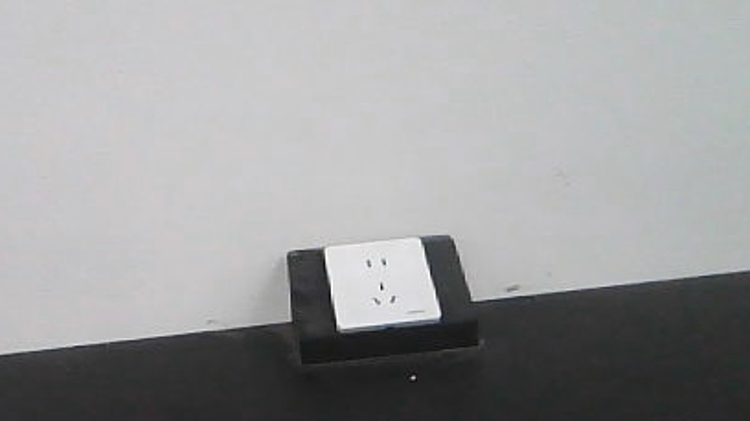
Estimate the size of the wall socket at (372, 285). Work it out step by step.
Actual size ≈ 8.4 cm
Endpoints: (332, 290), (430, 278)
Size in the image = √((430 - 332)² + (290 - 278)²) = 99 px
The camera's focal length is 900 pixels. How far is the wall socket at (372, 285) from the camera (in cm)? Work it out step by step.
Distance from the camera = focal length × actual size / size in the image = 900 × 8.4 / 99 = 76.4 cm
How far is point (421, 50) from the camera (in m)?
0.743
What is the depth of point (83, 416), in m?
0.684
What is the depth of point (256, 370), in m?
0.735
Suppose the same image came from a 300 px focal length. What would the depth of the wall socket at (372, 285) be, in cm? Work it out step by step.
Distance from the camera = focal length × actual size / size in the image = 300 × 8.4 / 99 = 25.5 cm
